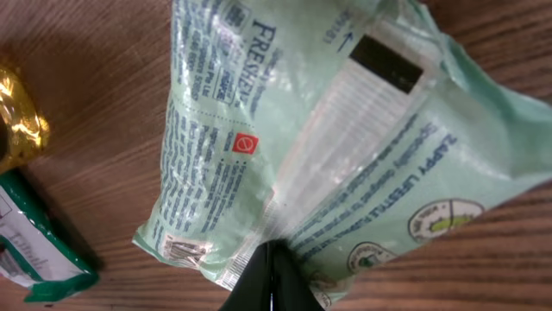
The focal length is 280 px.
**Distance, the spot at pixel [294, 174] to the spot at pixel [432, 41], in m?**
0.046 meters.

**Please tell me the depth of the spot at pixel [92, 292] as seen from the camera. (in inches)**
8.8 inches.

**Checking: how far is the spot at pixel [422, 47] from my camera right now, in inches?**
2.4 inches.

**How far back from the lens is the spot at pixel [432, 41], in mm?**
61 millimeters.

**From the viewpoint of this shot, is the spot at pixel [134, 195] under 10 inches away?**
Yep.

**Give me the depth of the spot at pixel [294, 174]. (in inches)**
3.2 inches.

